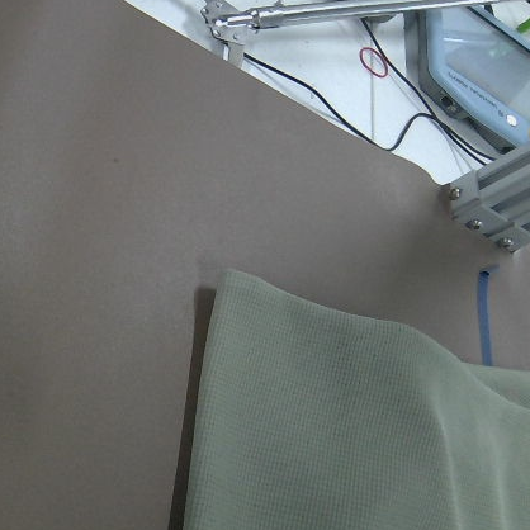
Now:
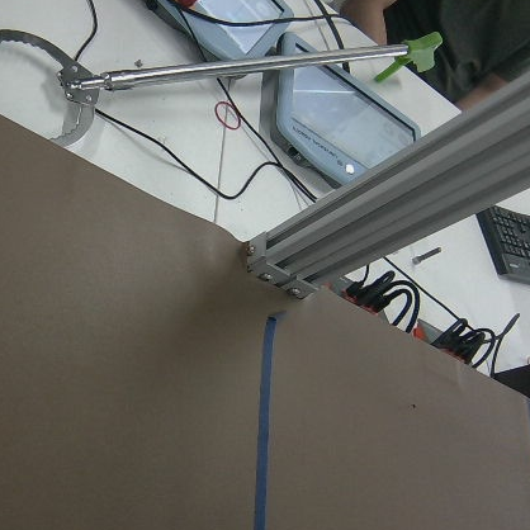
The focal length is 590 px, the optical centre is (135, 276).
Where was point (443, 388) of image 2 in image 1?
out of view
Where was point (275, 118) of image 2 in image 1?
[426, 65]
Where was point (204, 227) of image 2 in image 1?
[401, 166]
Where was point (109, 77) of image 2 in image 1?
[257, 13]
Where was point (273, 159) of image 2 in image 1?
[425, 109]
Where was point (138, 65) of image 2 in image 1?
[280, 4]
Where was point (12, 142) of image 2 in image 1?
[193, 62]
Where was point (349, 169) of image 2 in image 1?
[511, 120]
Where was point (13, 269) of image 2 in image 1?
[210, 203]
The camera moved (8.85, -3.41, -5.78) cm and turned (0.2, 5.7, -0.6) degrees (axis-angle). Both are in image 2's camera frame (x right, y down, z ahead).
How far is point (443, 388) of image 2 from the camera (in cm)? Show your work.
Match in image 1: out of view, so can't triangulate
Estimated depth ≈ 59.7 cm
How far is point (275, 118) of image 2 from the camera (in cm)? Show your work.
Match in image 1: (426, 65)
Lens distortion: small
Corrected for the turn = (426, 65) rotated by (-0.2, -5.7, 0.6) degrees = (358, 79)
Disparity in x = 358 − 275 = 83 px
Pixels from centre = 358 − 135 = 223 px
Depth = (focal length × move right − pixels from centre × move ahead) / disparity = (590 × 8.85 − 223 × (-5.78)) / 83 = (5221.5 − (-1288.94)) / 83 = 6510.44 / 83 = 78.4 cm
